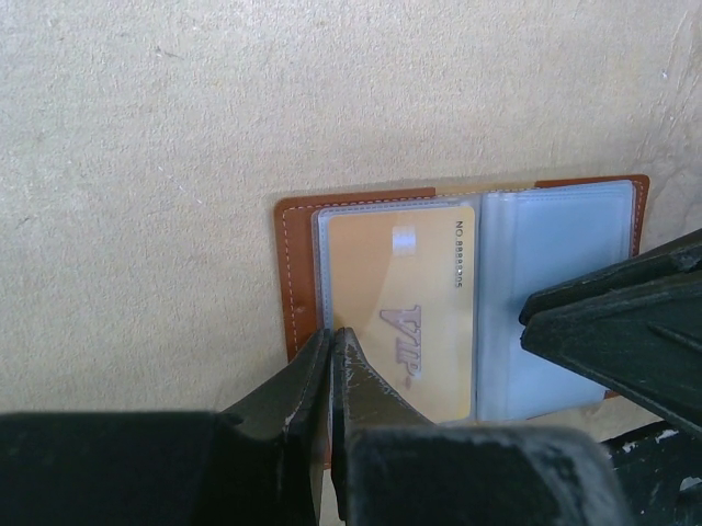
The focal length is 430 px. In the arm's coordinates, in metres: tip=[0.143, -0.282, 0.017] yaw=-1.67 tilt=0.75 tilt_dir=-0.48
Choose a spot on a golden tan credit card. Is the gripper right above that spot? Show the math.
Golden tan credit card: pixel (398, 267)
Spot straight below the gripper: (325, 331)
Gap right in the picture: about 0.025 m
Gap up in the picture: about 0.024 m
Picture right, in the arm's axes = (cos(yaw), sin(yaw)) = (cos(-1.67), sin(-1.67)) = (-0.099, -0.995)
Picture up, in the arm's axes = (-sin(yaw), cos(yaw)) = (0.995, -0.099)
Move = gap right * picture right + gap up * picture up = 0.025 * (-0.099, -0.995) + 0.024 * (0.995, -0.099) = (0.021, -0.027) m
Goal = tip + move = (0.143, -0.282) + (0.021, -0.027) = (0.164, -0.309) m
Distance to move = sqrt(0.021^2 + (-0.027)^2) = 0.034 m
Lined up (within 0.02 m)? 0.034 >= 0.02, so no
